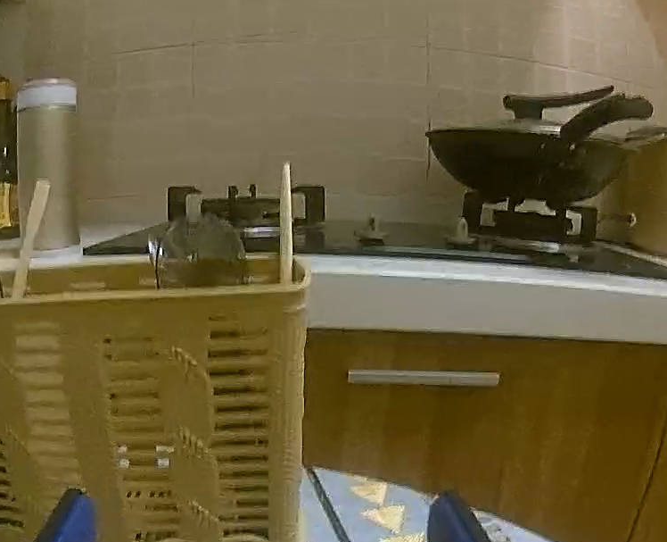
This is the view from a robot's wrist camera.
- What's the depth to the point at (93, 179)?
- Approx. 40.6 inches
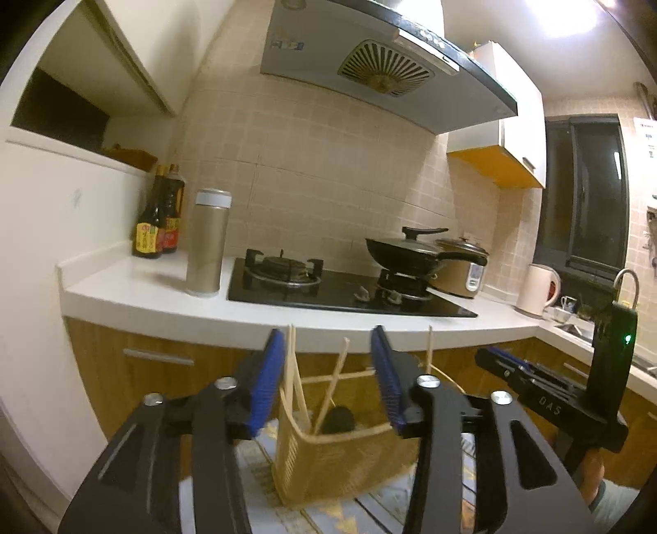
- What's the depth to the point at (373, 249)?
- Approx. 32.9 inches
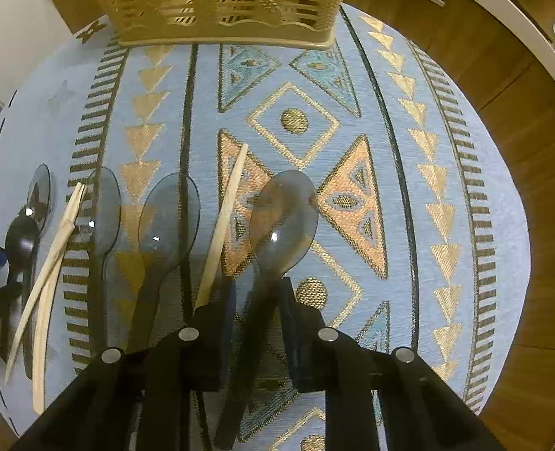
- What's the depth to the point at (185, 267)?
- Approx. 5.1 inches
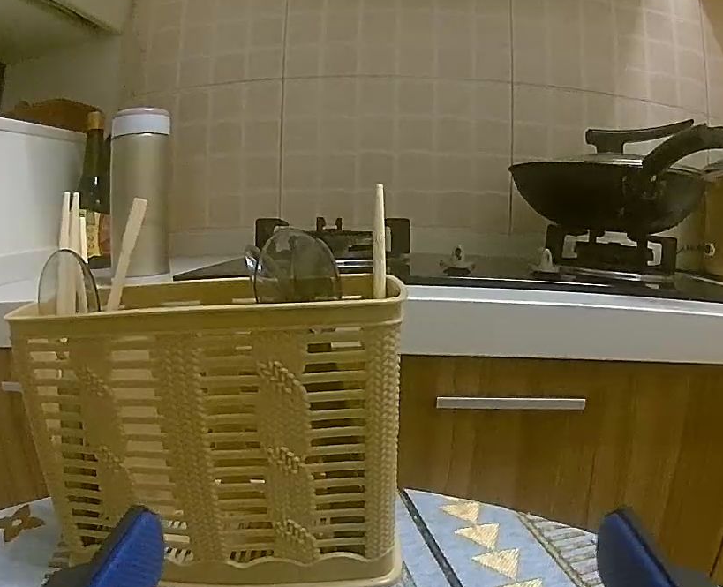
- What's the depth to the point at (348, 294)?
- Approx. 11.1 inches
